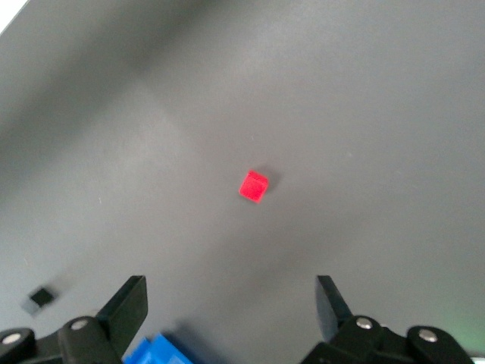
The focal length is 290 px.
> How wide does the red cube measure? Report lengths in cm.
3.9 centimetres.
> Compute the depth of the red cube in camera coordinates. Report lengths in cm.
49.3 centimetres.
